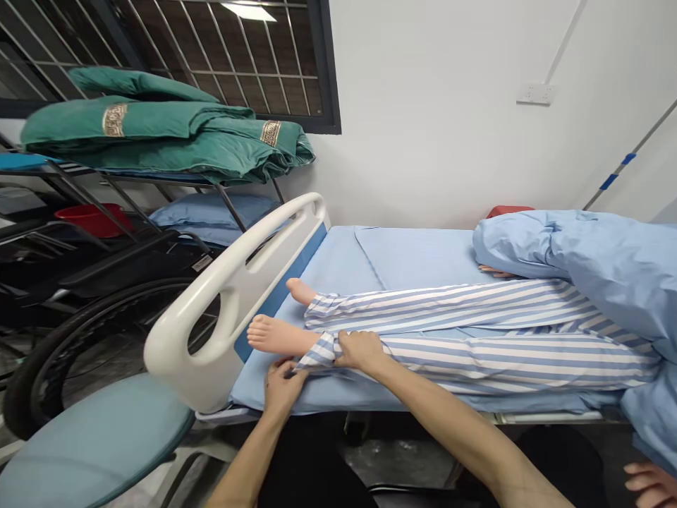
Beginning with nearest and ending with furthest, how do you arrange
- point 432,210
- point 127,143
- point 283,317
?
point 283,317 < point 127,143 < point 432,210

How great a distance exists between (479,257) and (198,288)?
0.863 meters

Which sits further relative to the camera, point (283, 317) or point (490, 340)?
point (283, 317)

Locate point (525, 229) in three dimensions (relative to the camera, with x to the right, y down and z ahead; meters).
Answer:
(0.588, -0.103, 0.570)

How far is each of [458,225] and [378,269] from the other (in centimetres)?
93.4

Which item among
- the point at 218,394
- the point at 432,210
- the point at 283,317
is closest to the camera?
the point at 218,394

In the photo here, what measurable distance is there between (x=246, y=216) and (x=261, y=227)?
89.8 cm

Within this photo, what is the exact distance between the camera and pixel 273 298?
2.187ft

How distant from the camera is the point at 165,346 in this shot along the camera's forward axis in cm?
40.9

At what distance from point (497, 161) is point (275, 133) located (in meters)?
1.163

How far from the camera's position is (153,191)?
181.8 cm

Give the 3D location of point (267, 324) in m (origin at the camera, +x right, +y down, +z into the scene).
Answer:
(-0.122, 0.171, 0.452)

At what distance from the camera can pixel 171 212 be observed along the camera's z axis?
4.990 feet

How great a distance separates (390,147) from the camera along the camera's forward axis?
116.4cm

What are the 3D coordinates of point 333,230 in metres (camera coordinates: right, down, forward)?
(-0.012, -0.155, 1.127)

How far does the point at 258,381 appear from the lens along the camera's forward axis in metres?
0.509

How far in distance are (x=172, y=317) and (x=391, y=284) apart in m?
0.523

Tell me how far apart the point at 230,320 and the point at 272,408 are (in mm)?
231

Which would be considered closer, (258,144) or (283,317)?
(283,317)

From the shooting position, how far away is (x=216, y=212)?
141.9 cm

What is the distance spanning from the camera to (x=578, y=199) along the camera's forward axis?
3.390 feet

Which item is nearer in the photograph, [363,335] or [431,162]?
[363,335]

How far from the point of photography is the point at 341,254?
0.914 m
